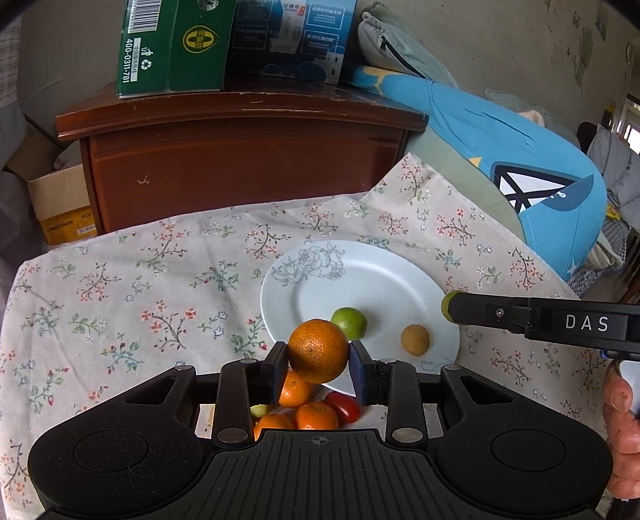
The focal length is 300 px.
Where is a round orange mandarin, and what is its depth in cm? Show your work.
Position in the image: (317, 349)
Edges: (312, 319), (325, 382)
Size in pixels = sqrt((325 - 312)^2 + (382 - 319)^2) = 64 px
True size ≈ 3.3 cm
Depth = focal length * true size / size in pixels = 300 * 3.3 / 64 = 15.5 cm
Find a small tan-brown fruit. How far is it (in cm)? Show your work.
Position in the image: (415, 339)
Edges: (405, 350), (426, 329)
Size in pixels = sqrt((426 - 405)^2 + (350 - 329)^2) = 30 px
True size ≈ 2.6 cm
Depth = focal length * true size / size in pixels = 300 * 2.6 / 30 = 26.0 cm
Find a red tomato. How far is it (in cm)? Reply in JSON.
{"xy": [344, 403], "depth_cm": 20.3}
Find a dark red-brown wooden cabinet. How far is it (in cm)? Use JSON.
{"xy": [240, 159], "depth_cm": 32.7}
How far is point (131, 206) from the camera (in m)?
0.29
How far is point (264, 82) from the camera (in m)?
0.36
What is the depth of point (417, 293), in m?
0.32
